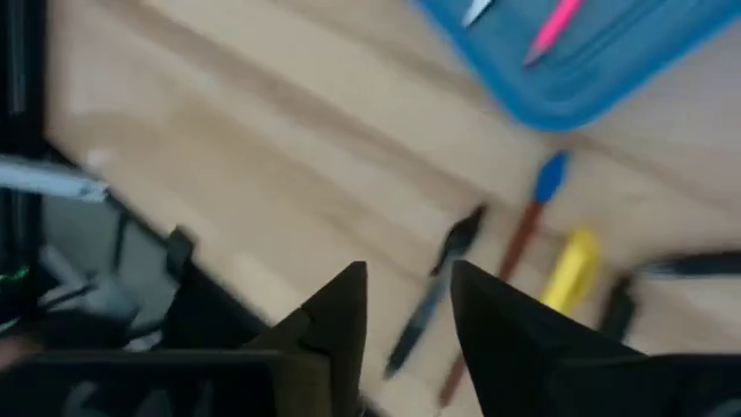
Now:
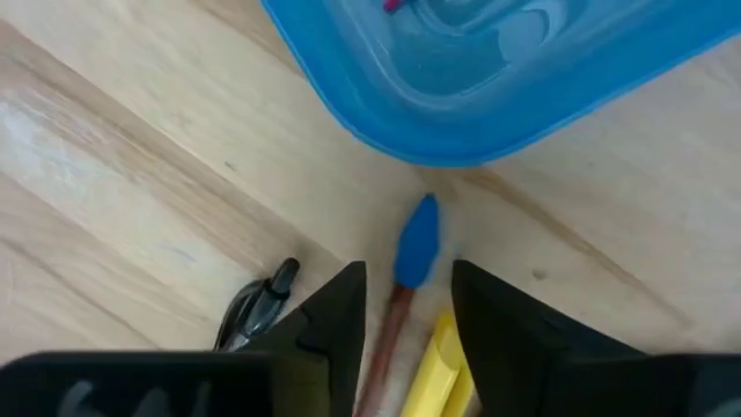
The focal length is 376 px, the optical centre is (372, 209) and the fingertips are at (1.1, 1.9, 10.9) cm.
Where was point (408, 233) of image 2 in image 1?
[542, 174]
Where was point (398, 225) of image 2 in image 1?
[534, 170]
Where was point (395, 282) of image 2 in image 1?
[532, 202]
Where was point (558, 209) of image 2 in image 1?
[647, 157]
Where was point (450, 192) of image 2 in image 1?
[567, 150]
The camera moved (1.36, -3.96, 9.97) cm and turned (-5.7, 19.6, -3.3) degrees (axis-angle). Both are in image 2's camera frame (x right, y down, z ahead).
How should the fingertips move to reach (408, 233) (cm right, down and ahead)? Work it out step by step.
In image 1: (542, 174)
Lens distortion: small
Without the rotation = (542, 174) rotated by (5.7, -19.6, 3.3) degrees = (407, 146)
Disparity in y = 146 - 233 = -87 px
Pixels from centre = 146 - 209 = -63 px
Depth = (focal length * move down - pixels from centre * move ahead) / disparity = (376 * (-3.96) - (-63) * 9.97) / (-87) = (-1488.96 - (-628.11)) / (-87) = -860.85 / (-87) = 9.9 cm
Right of the camera = (x - centre x) * depth / focal length = (408 - 372) * 9.9 / 376 = 0.9 cm
Down from the camera = (y - centre y) * depth / focal length = (233 - 209) * 9.9 / 376 = 0.6 cm
Offset = (right, down, depth) - fingertips = (0.9, 0.6, 9.9) - (1.1, 1.9, 10.9) = (-0.2, -1.3, -1.0) cm
Between the fingers? maybe
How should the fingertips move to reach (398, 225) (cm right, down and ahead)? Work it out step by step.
In image 1: (534, 170)
Lens distortion: small
Without the rotation = (534, 170) rotated by (5.7, -19.6, 3.3) degrees = (400, 141)
Disparity in y = 141 - 225 = -84 px
Pixels from centre = 141 - 209 = -68 px
Depth = (focal length * move down - pixels from centre * move ahead) / disparity = (376 * (-3.96) - (-68) * 9.97) / (-84) = (-1488.96 - (-677.96)) / (-84) = -811 / (-84) = 9.7 cm
Right of the camera = (x - centre x) * depth / focal length = (398 - 372) * 9.7 / 376 = 0.7 cm
Down from the camera = (y - centre y) * depth / focal length = (225 - 209) * 9.7 / 376 = 0.4 cm
Offset = (right, down, depth) - fingertips = (0.7, 0.4, 9.7) - (1.1, 1.9, 10.9) = (-0.4, -1.5, -1.2) cm
Between the fingers? maybe
